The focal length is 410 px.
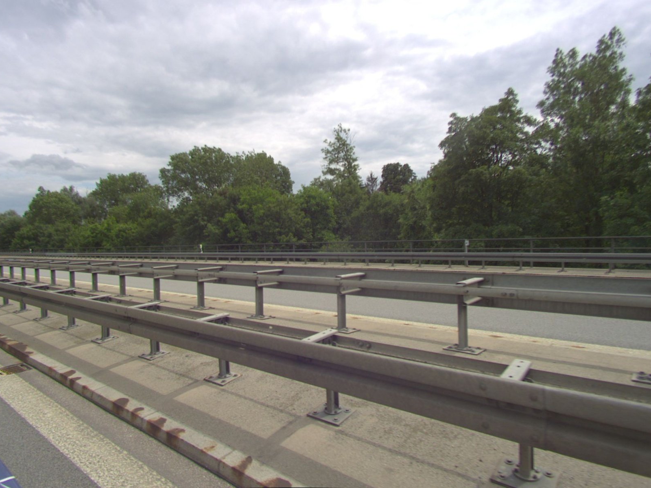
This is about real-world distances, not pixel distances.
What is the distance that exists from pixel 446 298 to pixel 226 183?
6042 centimetres

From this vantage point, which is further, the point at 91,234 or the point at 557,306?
the point at 91,234

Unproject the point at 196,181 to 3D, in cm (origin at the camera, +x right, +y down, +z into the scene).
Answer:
(-1955, -925, 6025)

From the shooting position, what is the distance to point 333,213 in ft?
154

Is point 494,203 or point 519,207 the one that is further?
point 519,207

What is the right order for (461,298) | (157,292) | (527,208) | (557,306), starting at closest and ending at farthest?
(557,306), (461,298), (157,292), (527,208)

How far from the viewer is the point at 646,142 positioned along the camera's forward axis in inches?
752

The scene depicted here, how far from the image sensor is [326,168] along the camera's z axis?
72.2 metres

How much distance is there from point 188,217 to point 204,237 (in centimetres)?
354

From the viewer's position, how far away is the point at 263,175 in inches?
2880

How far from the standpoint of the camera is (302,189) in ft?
158

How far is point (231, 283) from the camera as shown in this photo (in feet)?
20.1

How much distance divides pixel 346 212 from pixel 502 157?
25.7m

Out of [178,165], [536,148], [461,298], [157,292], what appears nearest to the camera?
[461,298]

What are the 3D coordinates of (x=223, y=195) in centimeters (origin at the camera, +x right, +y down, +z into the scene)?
(-1345, -623, 5256)

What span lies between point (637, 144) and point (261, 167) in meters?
60.0

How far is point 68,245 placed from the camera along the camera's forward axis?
73.9 metres

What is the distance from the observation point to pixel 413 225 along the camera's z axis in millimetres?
34742

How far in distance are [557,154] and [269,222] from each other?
29123 millimetres

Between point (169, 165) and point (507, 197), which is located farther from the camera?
point (169, 165)

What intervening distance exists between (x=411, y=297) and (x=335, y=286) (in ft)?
3.19

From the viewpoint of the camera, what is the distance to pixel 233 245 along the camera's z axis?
152ft

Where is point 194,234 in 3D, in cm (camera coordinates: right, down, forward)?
(-1547, -110, 4686)
